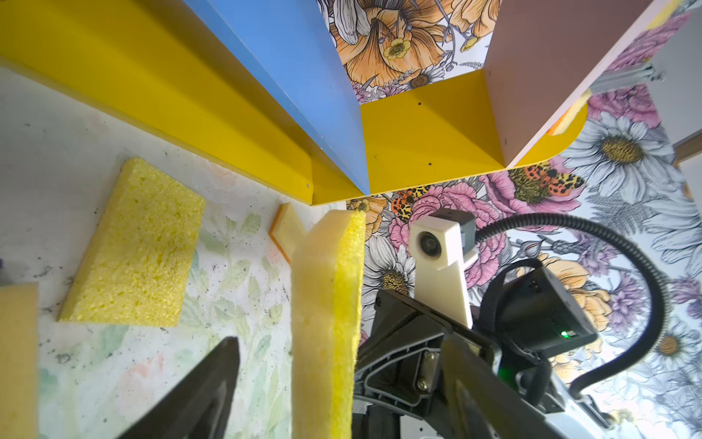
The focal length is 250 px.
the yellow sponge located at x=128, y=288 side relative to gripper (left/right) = left
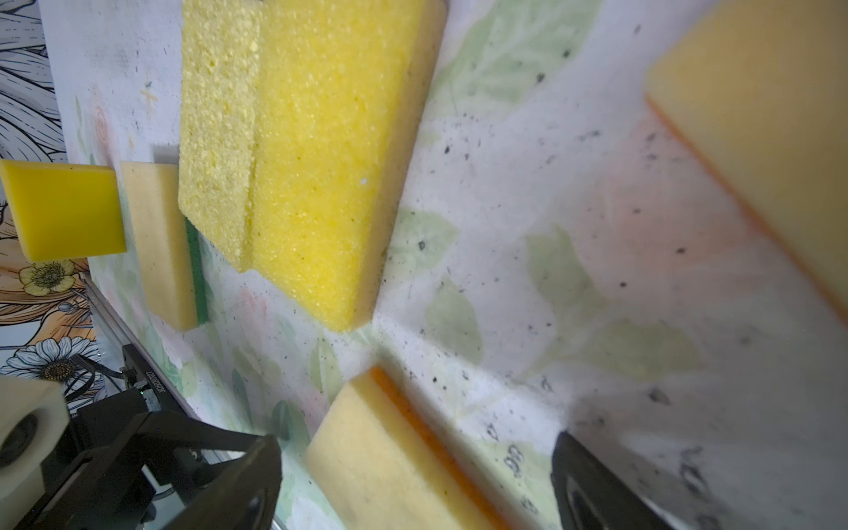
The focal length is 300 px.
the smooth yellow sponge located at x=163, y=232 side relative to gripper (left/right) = left
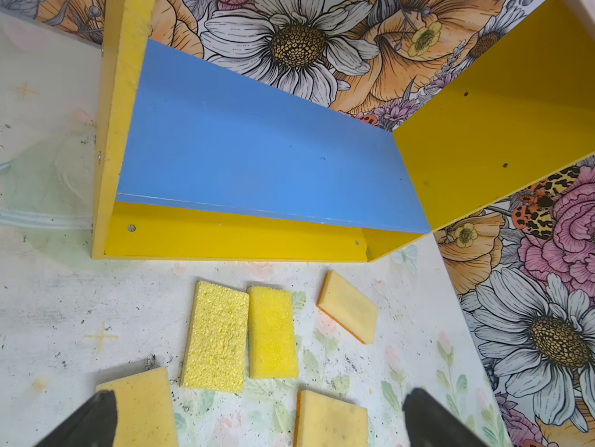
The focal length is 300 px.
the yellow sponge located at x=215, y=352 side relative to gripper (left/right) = left
